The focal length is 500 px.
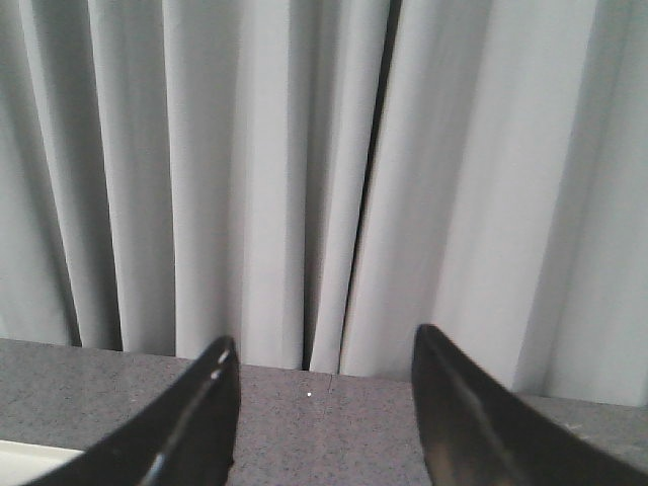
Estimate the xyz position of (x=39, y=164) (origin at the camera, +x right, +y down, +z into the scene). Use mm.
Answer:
(-389, -92, 696)

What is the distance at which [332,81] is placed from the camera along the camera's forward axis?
0.595 m

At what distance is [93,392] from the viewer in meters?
0.649

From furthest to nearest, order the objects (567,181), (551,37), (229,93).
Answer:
(229,93) > (567,181) > (551,37)

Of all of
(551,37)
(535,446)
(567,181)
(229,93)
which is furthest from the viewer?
(229,93)

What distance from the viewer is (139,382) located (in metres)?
0.670

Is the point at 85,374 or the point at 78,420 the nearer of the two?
the point at 78,420

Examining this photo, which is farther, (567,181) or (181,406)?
(567,181)

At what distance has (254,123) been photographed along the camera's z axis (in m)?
0.616

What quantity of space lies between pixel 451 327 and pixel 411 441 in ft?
0.581

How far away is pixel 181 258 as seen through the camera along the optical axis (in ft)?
2.223

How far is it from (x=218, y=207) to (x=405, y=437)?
374 millimetres

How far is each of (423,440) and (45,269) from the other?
2.460 ft

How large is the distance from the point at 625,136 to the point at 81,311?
0.759 metres

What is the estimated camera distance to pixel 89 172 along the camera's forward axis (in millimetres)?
690

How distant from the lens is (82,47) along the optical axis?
0.642 meters

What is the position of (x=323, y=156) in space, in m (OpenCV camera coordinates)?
(0.003, -0.094, 0.628)

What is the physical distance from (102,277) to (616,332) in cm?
71.6

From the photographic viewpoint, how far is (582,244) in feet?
2.097

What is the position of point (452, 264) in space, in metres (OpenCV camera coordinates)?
(0.177, 0.045, 0.673)

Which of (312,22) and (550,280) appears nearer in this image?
(312,22)

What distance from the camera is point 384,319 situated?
2.215 feet

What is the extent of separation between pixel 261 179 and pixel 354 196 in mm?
121
